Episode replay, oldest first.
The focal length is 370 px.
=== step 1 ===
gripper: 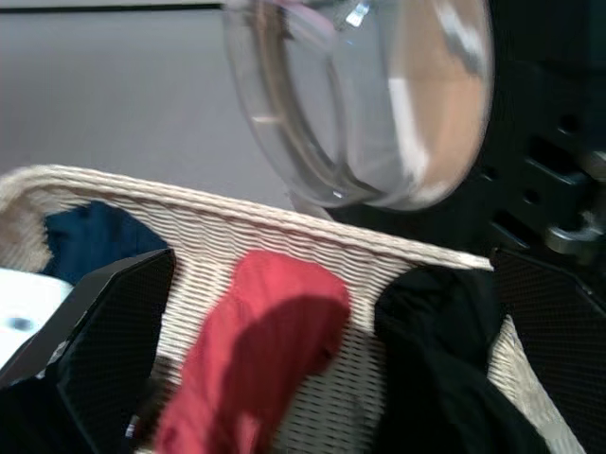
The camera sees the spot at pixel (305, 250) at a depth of 11.6 inches.
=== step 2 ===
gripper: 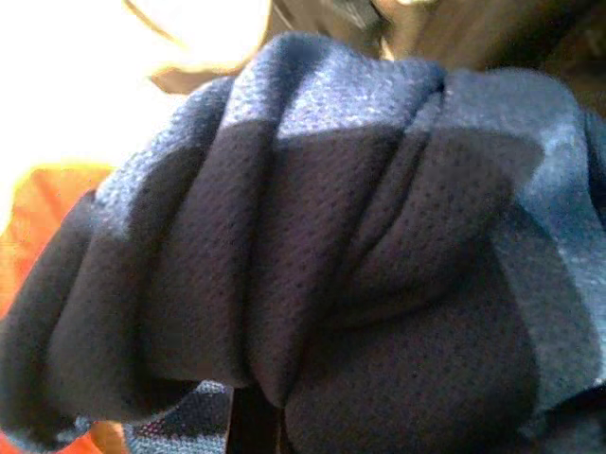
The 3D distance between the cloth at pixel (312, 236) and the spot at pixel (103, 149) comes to 9.5 inches.
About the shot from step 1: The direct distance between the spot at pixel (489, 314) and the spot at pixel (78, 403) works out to 10.1 inches.
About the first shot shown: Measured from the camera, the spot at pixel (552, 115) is 8.4 inches away.
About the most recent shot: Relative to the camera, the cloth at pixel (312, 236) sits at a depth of 2.5 inches.
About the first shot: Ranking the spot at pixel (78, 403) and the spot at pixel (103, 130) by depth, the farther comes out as the spot at pixel (103, 130).
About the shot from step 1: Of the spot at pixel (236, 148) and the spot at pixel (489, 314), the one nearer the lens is the spot at pixel (489, 314).
